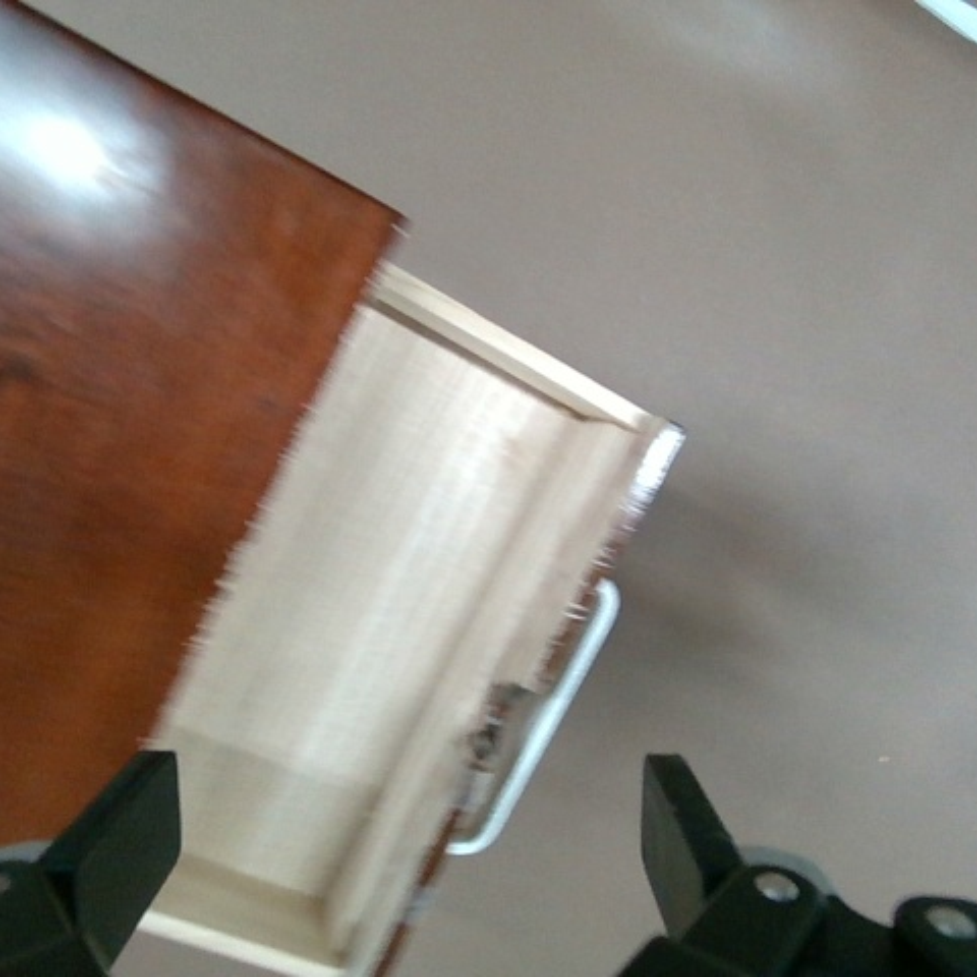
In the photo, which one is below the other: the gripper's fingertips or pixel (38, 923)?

pixel (38, 923)

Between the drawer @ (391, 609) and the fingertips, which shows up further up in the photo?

the drawer @ (391, 609)

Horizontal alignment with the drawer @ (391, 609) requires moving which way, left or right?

left

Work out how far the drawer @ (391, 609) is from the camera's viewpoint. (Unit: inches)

16.4

